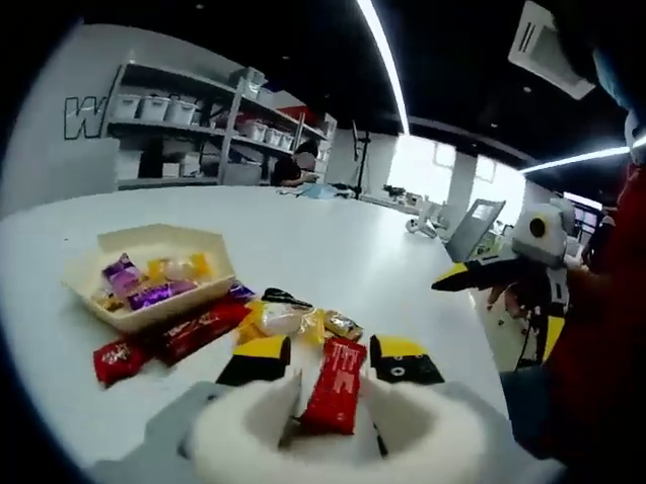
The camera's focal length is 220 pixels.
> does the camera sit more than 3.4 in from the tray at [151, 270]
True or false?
True.
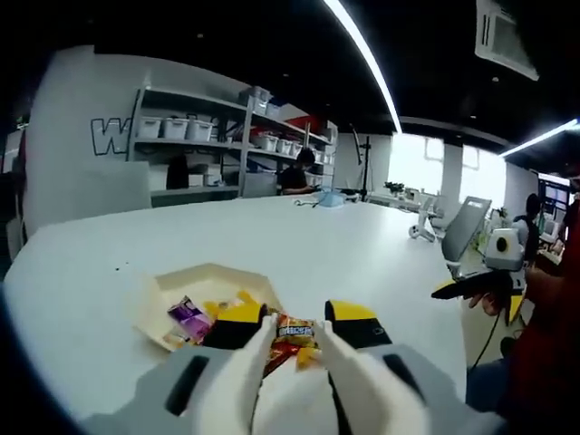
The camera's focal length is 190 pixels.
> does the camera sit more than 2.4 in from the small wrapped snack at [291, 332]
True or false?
True.
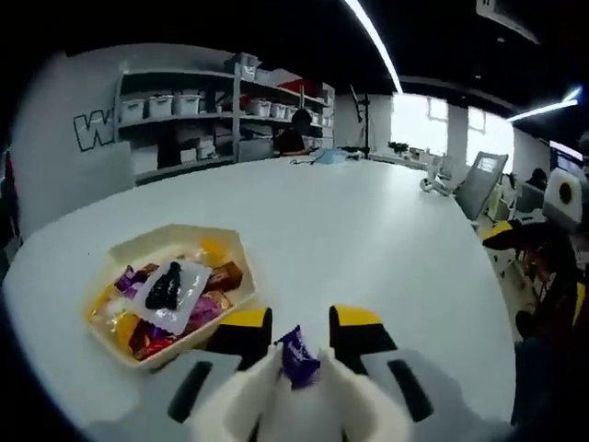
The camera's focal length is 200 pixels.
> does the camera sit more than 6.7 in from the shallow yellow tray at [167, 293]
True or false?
False.
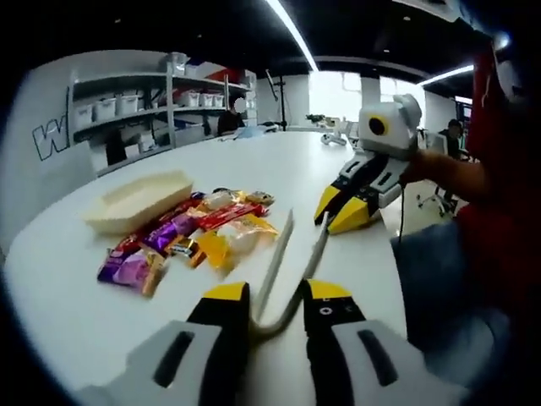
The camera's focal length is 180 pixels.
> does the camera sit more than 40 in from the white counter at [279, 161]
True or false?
False.
